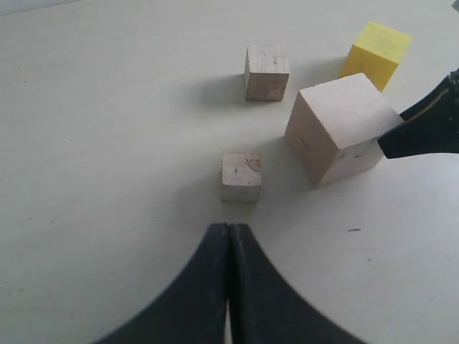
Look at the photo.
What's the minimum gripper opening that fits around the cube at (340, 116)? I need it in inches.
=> Roughly 4.2 inches.
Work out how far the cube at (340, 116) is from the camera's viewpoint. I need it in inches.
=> Roughly 13.7 inches from the viewpoint.
